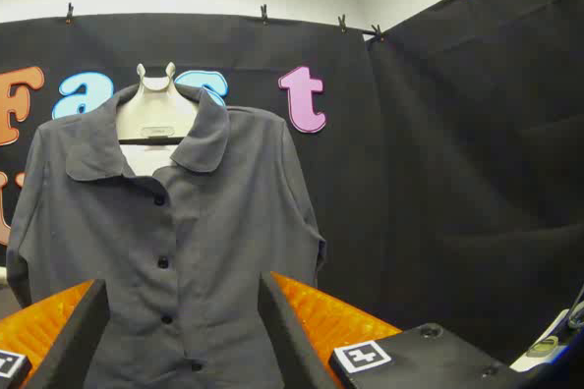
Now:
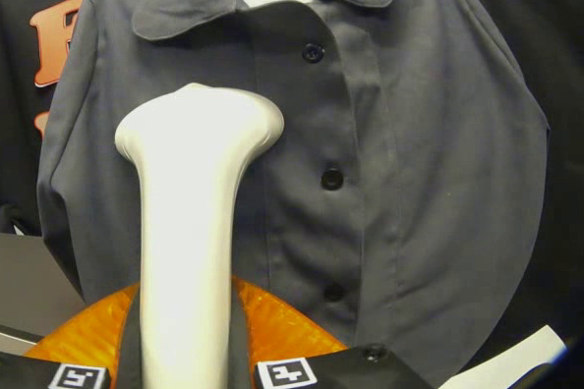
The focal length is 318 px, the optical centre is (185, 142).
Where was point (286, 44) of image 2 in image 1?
[147, 193]
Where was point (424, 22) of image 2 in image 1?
[240, 176]
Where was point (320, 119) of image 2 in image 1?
[158, 234]
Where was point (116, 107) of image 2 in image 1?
[54, 215]
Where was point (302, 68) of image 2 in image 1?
[153, 207]
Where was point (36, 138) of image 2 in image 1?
out of view
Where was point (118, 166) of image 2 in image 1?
[53, 249]
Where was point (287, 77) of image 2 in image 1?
[145, 211]
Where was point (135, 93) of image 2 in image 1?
[64, 208]
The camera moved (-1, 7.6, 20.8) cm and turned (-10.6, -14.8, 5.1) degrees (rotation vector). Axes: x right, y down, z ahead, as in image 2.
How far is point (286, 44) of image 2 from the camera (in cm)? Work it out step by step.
Match in image 1: (147, 193)
Lens distortion: too large to triangulate
Depth by eye ~ 19.4 cm
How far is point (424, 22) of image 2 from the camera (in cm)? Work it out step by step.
Match in image 1: (240, 176)
Lens distortion: too large to triangulate
Depth by eye ~ 17.6 cm
